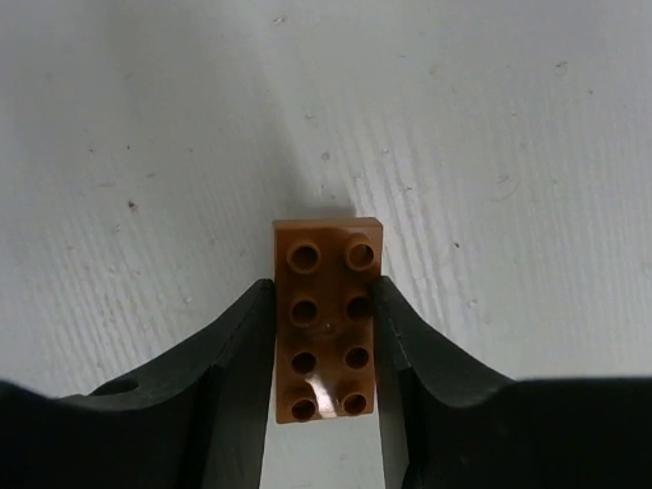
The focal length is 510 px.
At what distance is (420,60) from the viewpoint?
16.0 centimetres

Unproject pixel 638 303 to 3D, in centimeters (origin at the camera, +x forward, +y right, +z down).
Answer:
(18.5, 11.8, 2.2)

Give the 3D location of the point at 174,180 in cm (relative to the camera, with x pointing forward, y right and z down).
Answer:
(16.0, -4.8, -2.0)

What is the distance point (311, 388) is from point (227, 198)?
65 millimetres

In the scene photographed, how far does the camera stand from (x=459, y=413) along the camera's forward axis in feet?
0.14

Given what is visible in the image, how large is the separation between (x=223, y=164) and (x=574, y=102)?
12.0 centimetres

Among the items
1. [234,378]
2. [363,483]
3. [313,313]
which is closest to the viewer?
[234,378]

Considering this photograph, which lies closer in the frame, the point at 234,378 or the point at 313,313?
the point at 234,378

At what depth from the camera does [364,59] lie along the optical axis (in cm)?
15.8

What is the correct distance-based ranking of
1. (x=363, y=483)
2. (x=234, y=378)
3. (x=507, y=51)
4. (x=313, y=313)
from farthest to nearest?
1. (x=363, y=483)
2. (x=507, y=51)
3. (x=313, y=313)
4. (x=234, y=378)

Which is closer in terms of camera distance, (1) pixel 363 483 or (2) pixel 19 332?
(2) pixel 19 332

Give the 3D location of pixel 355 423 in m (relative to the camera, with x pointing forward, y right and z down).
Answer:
(0.183, 0.011, 0.064)

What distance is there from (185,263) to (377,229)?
0.07 m

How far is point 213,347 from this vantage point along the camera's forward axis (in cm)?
9.4

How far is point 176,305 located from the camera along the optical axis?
0.17 m

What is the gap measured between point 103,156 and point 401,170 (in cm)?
9.4

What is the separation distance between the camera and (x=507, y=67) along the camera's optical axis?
0.16m

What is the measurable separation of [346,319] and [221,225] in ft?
0.18

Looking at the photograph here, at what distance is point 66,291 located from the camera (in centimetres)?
16.4

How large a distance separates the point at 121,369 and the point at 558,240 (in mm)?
157

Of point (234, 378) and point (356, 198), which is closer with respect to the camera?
point (234, 378)

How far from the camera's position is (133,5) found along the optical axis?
148 millimetres

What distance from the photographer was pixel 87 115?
15.3 centimetres
